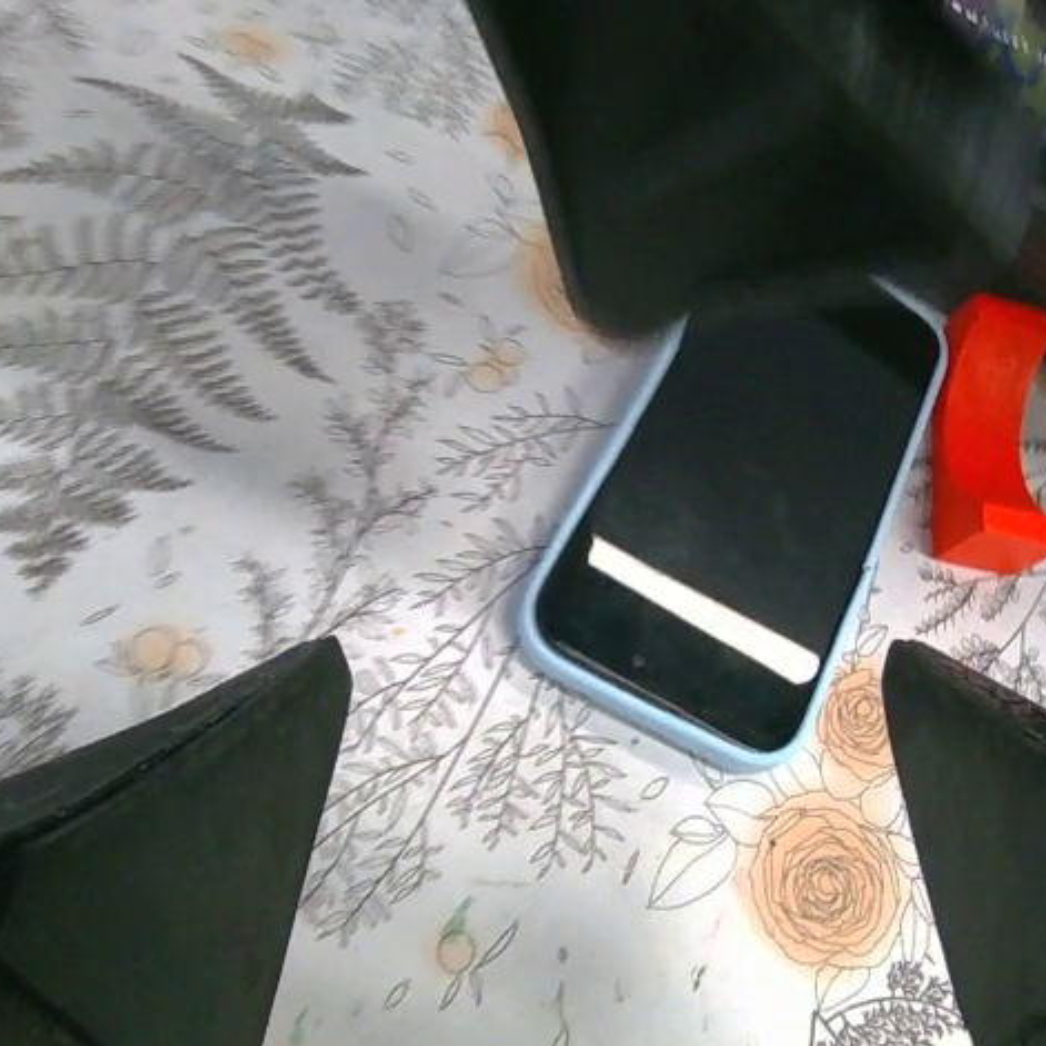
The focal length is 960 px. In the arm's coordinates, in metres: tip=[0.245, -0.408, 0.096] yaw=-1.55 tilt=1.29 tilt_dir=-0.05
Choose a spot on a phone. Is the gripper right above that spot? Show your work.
Phone: at (707, 560)
Where the gripper would land: (522, 760)
Gap right in the picture: about 0.042 m
Gap up in the picture: about 0.049 m
Picture right, in the arm's axes = (cos(yaw), sin(yaw)) = (cos(-1.55), sin(-1.55)) = (0.021, -1.000)
Picture up, in the arm's axes = (-sin(yaw), cos(yaw)) = (1.000, 0.021)
Move = gap right * picture right + gap up * picture up = 0.042 * (0.021, -1.000) + 0.049 * (1.000, 0.021) = (0.050, -0.041) m
Target = tip + move = (0.245, -0.408) + (0.050, -0.041) = (0.295, -0.449) m
Length of the move = sqrt(0.050^2 + (-0.041)^2) = 0.065 m
Lined up (within 0.02 m)? 0.065 >= 0.02, so no
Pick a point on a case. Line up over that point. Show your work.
Case: at (589, 687)
Where the gripper would land: (522, 760)
Gap right in the picture: about 0.013 m
Gap up in the picture: about 0.016 m
Picture right, in the arm's axes = (cos(yaw), sin(yaw)) = (cos(-1.55), sin(-1.55)) = (0.021, -1.000)
Picture up, in the arm's axes = (-sin(yaw), cos(yaw)) = (1.000, 0.021)
Move = gap right * picture right + gap up * picture up = 0.013 * (0.021, -1.000) + 0.016 * (1.000, 0.021) = (0.016, -0.013) m
Target = tip + move = (0.245, -0.408) + (0.016, -0.013) = (0.261, -0.421) m
Length of the move = sqrt(0.016^2 + (-0.013)^2) = 0.021 m
Lined up before moving (within 0.02 m)? 0.021 >= 0.02, so no
